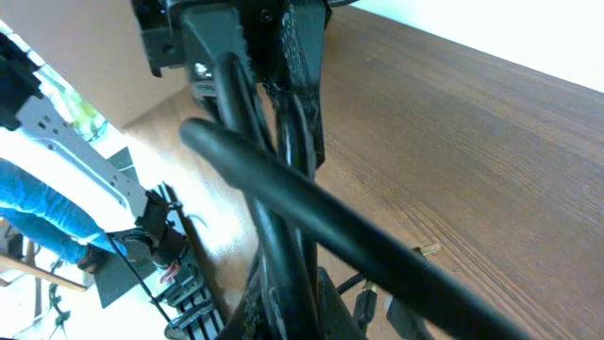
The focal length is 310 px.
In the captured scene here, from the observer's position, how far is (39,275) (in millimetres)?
1546

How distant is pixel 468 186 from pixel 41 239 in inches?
75.24

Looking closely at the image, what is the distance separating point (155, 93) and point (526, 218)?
954mm

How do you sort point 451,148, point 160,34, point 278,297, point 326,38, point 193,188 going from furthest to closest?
point 326,38, point 193,188, point 451,148, point 160,34, point 278,297

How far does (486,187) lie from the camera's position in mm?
490

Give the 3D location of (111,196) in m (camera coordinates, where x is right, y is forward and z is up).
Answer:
(-0.242, 0.392, -0.035)

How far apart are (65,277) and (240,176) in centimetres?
216.8

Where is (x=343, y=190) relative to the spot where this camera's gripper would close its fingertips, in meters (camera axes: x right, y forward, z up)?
(0.083, 0.470, -0.003)

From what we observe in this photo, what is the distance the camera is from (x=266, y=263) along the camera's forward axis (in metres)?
0.071

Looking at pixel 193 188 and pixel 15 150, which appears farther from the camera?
pixel 193 188

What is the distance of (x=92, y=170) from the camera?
1.210 feet

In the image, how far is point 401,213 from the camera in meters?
0.505

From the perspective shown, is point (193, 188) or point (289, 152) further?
point (193, 188)

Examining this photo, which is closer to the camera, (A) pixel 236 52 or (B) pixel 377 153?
(A) pixel 236 52

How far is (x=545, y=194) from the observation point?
45.8 centimetres

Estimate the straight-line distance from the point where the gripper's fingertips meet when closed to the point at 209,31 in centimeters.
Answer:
10.5

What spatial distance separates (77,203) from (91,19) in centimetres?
58.4

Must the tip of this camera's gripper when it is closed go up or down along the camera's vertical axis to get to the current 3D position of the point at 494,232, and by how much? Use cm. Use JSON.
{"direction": "down", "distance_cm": 5.8}

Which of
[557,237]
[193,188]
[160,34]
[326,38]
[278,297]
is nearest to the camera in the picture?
[278,297]

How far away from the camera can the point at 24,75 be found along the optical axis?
0.304m

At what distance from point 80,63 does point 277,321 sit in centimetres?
95.1

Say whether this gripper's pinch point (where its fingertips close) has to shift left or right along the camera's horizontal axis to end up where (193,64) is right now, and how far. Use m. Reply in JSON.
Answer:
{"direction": "left", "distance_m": 0.051}

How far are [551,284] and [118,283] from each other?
70.22 inches

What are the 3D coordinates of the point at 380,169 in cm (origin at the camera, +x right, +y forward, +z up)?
(15.2, 56.9, 0.0)

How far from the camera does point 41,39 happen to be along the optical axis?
27.91 inches

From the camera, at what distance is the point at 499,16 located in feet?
1.991

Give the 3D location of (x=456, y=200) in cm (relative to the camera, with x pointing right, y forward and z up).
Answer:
(25.3, 49.1, -5.0)
